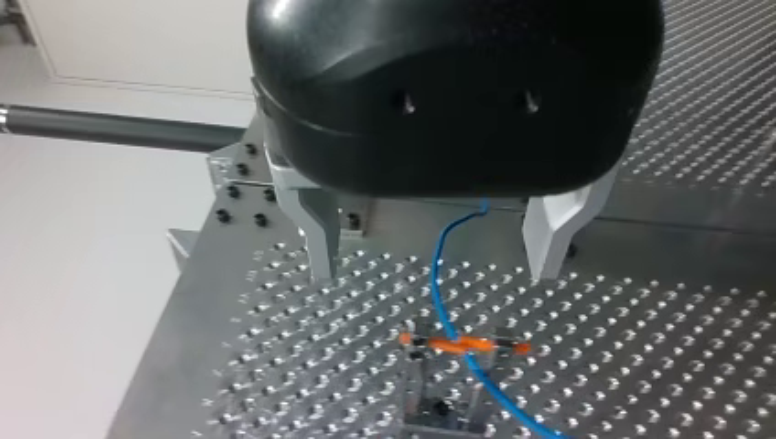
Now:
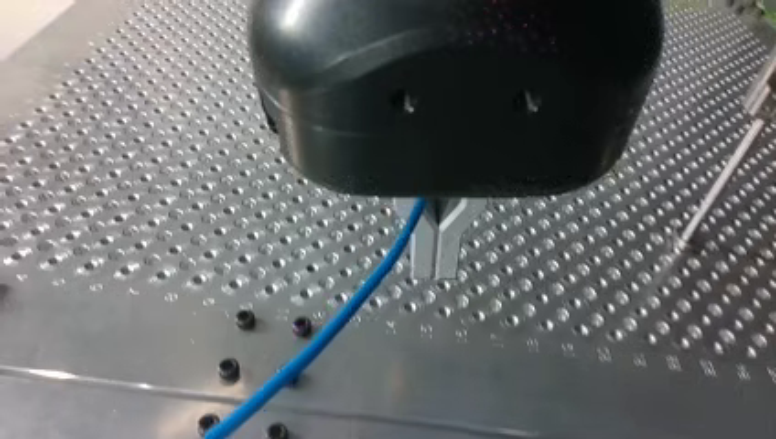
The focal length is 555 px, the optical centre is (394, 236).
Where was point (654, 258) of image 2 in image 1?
[760, 142]
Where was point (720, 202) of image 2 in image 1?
out of view
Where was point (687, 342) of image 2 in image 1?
out of view
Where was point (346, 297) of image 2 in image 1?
hidden
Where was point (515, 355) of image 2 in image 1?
[684, 192]
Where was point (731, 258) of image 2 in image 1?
out of view
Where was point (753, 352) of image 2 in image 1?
out of view
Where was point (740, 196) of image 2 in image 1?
out of view
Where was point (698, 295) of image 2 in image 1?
out of view
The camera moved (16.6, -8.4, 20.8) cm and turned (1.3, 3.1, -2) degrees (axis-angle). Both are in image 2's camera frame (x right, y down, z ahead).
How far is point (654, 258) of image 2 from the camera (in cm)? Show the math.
Match in image 1: (760, 142)
Lens distortion: small
Without the rotation = (760, 142) rotated by (-1.3, -3.1, 2) degrees = (720, 170)
Shift in y = 170 - 258 = -88 px
Pixels from centre = 170 - 236 = -66 px
Depth = (focal length × move down - pixels from centre × move ahead) / shift = (555 × (-8.4) - (-66) × 20.8) / (-88) = (-4662 - (-1372.8)) / (-88) = -3289.2 / (-88) = 37.4 cm
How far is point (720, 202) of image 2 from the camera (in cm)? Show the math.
Match in image 1: out of view, so can't triangulate
Estimated depth ≈ 43.2 cm
